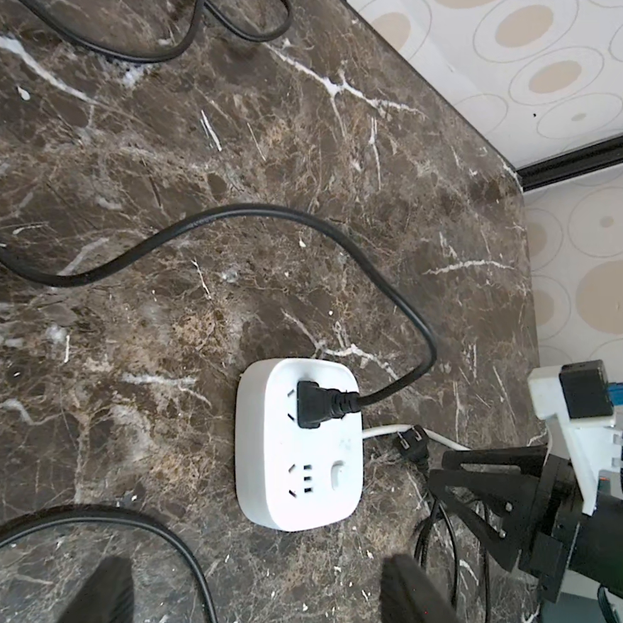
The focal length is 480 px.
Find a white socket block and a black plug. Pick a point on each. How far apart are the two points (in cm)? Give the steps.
White socket block: at (299, 468), depth ≈ 29.0 cm
Black plug: at (323, 403), depth ≈ 29.5 cm
Difference in the image plane ≈ 3.9 cm
Depth difference = 29.5 − 29.0 = 0.5 cm
Total distance = √(difference in the image plane² + depth difference²) = √(3.9² + 0.5²) = 3.9 cm
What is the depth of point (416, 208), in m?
0.505
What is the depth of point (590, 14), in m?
0.523
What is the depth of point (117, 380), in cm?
24.9
